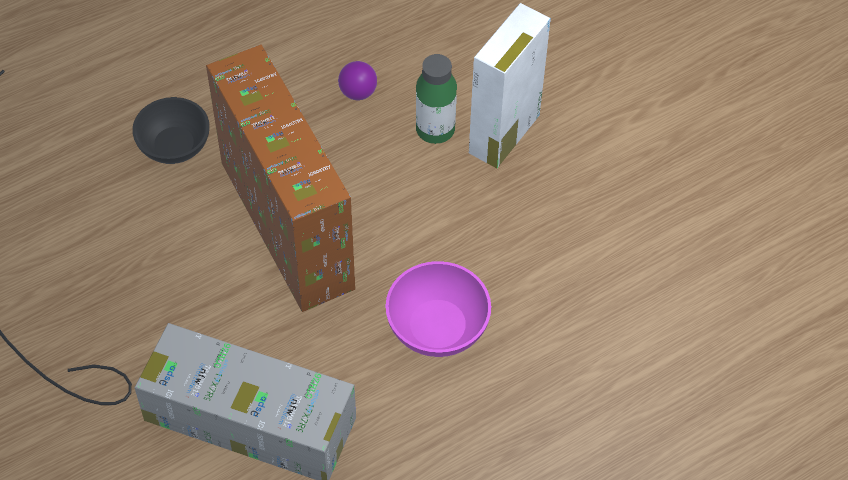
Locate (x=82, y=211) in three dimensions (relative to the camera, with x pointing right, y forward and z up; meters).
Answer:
(-0.353, 1.700, 0.029)

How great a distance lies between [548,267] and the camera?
5.475ft

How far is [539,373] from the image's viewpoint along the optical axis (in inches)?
63.10

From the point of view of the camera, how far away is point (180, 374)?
1520 millimetres

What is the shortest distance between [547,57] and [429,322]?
0.364 m

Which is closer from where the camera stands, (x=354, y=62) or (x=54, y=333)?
(x=54, y=333)

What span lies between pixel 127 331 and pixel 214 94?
0.249m

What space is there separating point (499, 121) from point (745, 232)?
0.917ft

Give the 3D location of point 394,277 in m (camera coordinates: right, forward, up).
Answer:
(-0.030, 1.661, -0.038)

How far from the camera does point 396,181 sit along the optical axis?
1.724m

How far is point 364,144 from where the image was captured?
1.750 m

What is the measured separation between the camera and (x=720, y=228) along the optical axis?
1.696m

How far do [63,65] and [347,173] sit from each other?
0.345 metres

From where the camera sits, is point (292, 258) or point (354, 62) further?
point (354, 62)

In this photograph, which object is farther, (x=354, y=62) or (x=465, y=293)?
(x=354, y=62)

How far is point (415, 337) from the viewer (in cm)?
161.8

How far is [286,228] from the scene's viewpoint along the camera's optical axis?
154.0 cm
